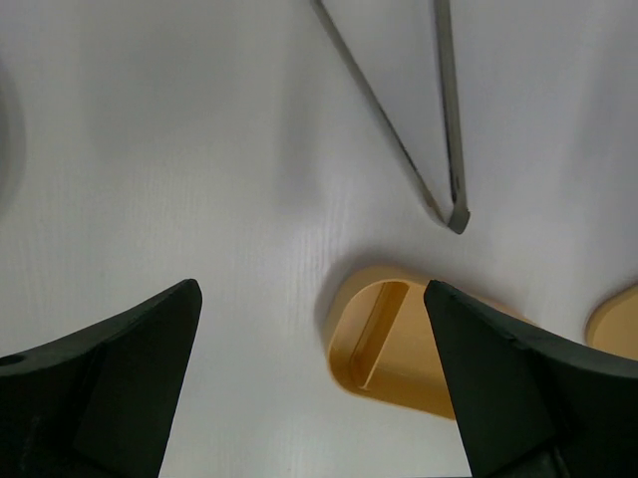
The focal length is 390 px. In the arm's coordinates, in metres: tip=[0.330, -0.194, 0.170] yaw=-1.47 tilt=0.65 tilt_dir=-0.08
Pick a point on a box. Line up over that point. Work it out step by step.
Box: pixel (399, 344)
Spot straight below the gripper: (289, 220)
Gap right in the picture: about 0.095 m
Gap up in the picture: about -0.110 m
Picture right, in the arm's axes = (cos(yaw), sin(yaw)) = (cos(-1.47), sin(-1.47)) = (0.101, -0.995)
Picture up, in the arm's axes = (-sin(yaw), cos(yaw)) = (0.995, 0.101)
Move = gap right * picture right + gap up * picture up = 0.095 * (0.101, -0.995) + (-0.110) * (0.995, 0.101) = (-0.100, -0.106) m
Goal = tip + move = (0.330, -0.194) + (-0.100, -0.106) = (0.230, -0.300) m
Length of the move = sqrt((-0.100)^2 + (-0.106)^2) = 0.146 m
Lined up before the move (within 0.02 m)? 0.146 >= 0.02, so no
